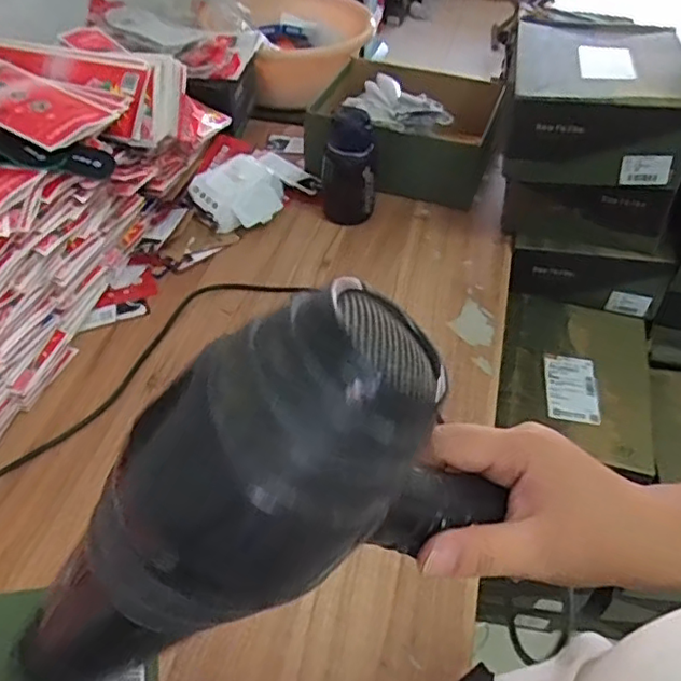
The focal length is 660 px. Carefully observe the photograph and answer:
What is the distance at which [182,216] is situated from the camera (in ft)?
3.610

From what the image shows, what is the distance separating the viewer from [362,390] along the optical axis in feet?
0.617

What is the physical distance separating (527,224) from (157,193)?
612 millimetres

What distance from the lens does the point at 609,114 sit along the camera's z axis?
2.993ft

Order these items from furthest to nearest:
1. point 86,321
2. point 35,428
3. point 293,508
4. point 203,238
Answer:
point 203,238 → point 86,321 → point 35,428 → point 293,508

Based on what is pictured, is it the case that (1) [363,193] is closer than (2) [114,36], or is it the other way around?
(1) [363,193]

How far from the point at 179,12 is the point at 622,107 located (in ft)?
3.486

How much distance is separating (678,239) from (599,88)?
0.262 metres

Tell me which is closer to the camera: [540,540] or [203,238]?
[540,540]

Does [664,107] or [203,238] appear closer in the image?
[664,107]

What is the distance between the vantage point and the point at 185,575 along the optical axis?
0.713 ft

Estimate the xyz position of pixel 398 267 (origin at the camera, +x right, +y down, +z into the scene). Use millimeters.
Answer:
(94, -119, 1080)

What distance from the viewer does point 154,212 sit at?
3.581 ft

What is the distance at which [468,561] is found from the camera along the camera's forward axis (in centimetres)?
27.1

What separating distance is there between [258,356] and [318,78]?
1.461 meters

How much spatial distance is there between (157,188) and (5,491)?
0.530 metres

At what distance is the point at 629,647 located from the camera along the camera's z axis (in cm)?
24.9

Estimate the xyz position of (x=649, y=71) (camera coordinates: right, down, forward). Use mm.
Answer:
(477, -415, 1018)

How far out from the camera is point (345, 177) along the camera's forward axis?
110.8cm

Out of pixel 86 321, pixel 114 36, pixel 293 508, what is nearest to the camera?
pixel 293 508

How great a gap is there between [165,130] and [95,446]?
1.742 feet

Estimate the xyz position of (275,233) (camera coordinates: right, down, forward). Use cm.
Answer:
(-11.1, -18.3, 112.4)

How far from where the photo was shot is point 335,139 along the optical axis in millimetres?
1077
